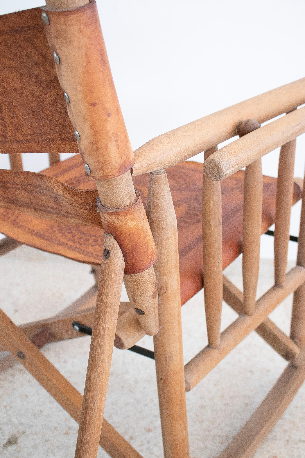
How wide is the wooden dowel peg near (211, 254) from the gripper's point of view in cm? Digits only.
2.0
How wide is the black metal rod near (133, 348) from the gripper's point of view in cm? Digits only.
0.9
Quick one: depth of the wooden dowel peg near (211, 254) in cm? Digits only.
76.1
The length of the wooden dowel peg near (211, 254) is what in cm? Digits only.
22.6
Given the leather strap wrapped around post near (130, 234) and the black metal rod near (133, 348), return the one closer to the camera.
leather strap wrapped around post
